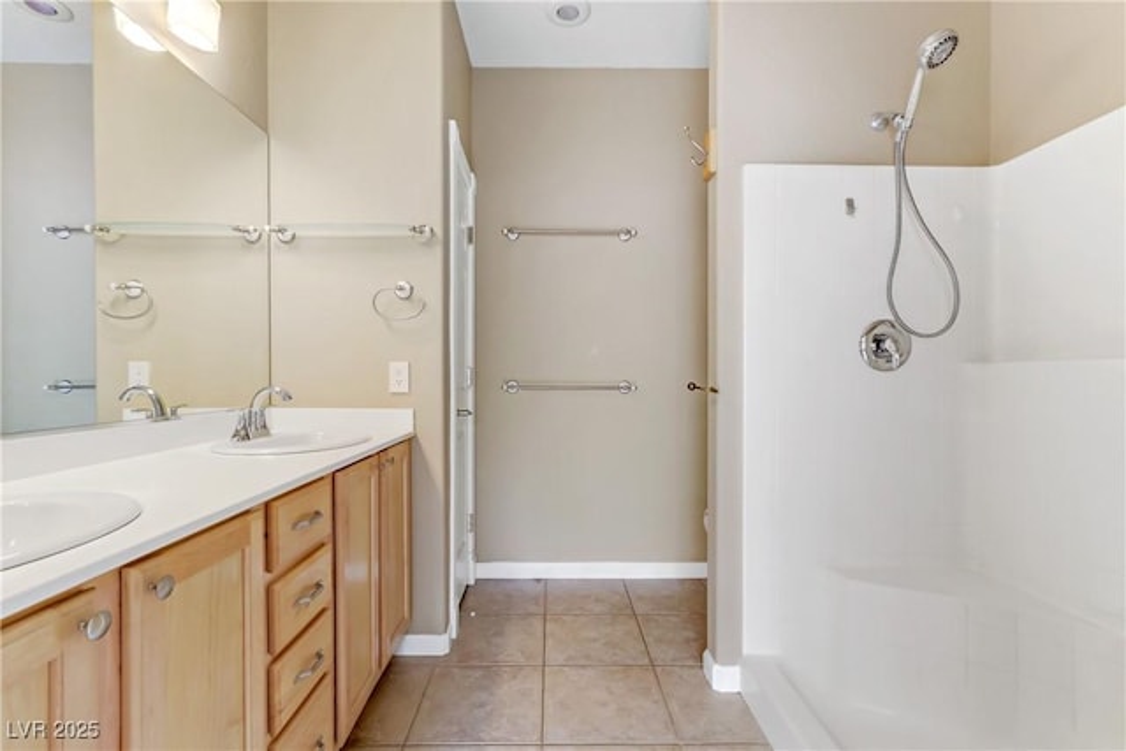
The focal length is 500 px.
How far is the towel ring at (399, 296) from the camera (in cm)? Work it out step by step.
Opposite edges: (370, 303), (426, 303)
Actual size: about 20.9 cm
Size in pixels = 426 - 370 = 56 px
Distance = focal length * actual size / size in pixels = 500 * 20.9 / 56 = 186.6 cm
